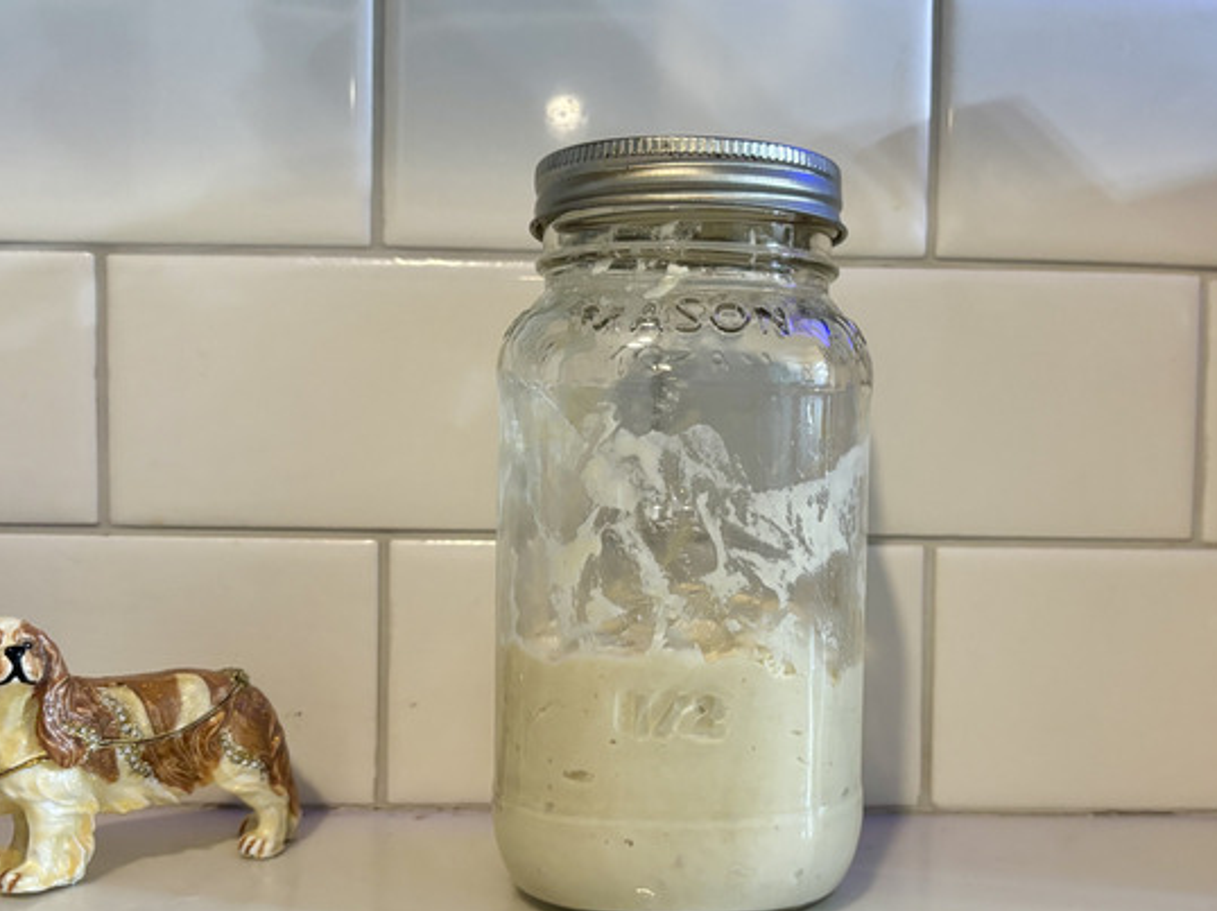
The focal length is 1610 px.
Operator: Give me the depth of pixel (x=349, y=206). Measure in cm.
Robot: 45.1 cm, roughly.
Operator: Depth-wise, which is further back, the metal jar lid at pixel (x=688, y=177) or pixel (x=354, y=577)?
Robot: Pixel (x=354, y=577), it's more distant.
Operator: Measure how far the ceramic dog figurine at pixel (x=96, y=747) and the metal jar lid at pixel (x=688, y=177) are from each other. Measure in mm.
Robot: I'd say 196 mm.
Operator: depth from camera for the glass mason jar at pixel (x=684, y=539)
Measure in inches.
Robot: It's roughly 14.7 in from the lens.
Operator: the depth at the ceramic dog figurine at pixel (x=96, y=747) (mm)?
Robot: 386 mm or so.
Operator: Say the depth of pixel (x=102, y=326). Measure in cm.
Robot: Its depth is about 45.0 cm.
